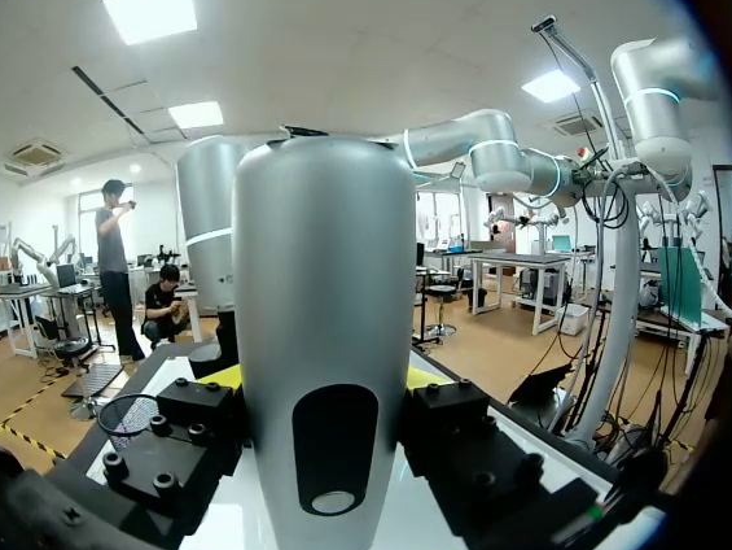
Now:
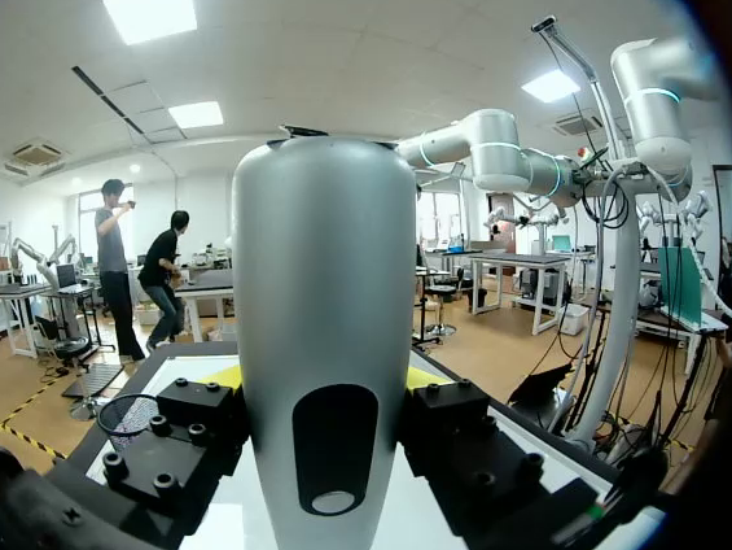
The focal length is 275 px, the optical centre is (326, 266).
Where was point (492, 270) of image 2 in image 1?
[492, 270]
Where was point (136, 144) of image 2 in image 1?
[136, 144]
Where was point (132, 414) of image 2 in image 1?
[132, 414]
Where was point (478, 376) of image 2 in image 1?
[478, 376]
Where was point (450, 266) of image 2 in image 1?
[450, 266]
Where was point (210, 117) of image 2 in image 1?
[210, 117]
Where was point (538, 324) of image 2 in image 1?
[538, 324]
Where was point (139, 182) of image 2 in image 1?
[139, 182]
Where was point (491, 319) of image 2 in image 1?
[491, 319]
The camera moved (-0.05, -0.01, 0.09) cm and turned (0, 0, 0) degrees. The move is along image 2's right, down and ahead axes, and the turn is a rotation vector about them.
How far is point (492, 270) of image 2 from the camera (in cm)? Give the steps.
Same point in image 1: (492, 270)
Lens distortion: too large to triangulate
Estimated depth: about 525.2 cm
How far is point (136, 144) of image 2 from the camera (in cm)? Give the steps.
Same point in image 1: (136, 144)
Lens distortion: too large to triangulate
Estimated depth: about 297.3 cm
